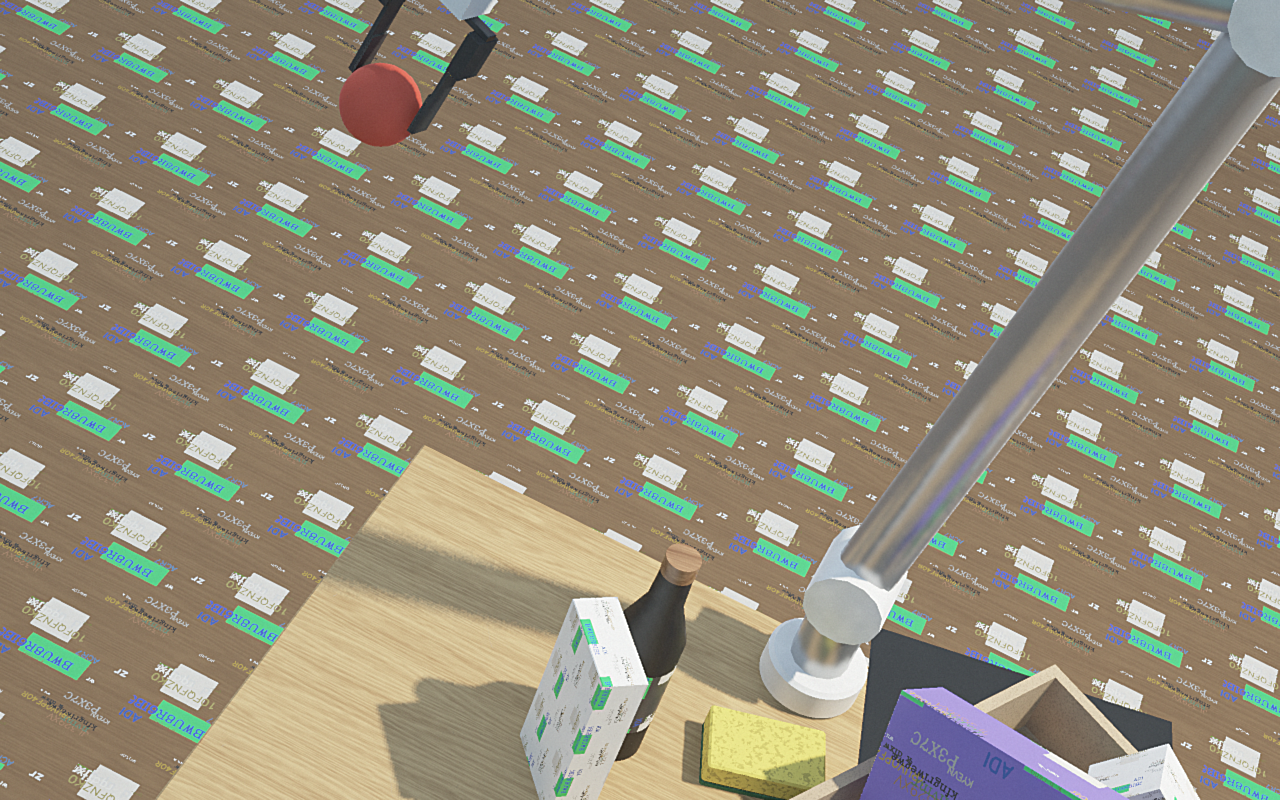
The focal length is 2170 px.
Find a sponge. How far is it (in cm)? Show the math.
Position in the image: (759, 755)
Opposite edges: (701, 743), (824, 772)
Apparent size = sqrt((824 - 701)^2 + (772 - 743)^2) = 126 px
Physical size ≈ 11.1 cm
Distance = focal length * physical size / apparent size = 2170 * 11.1 / 126 = 191.2 cm
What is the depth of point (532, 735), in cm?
182.4
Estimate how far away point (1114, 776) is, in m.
1.837
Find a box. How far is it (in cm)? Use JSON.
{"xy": [583, 702], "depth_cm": 171.6}
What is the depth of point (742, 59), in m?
4.427
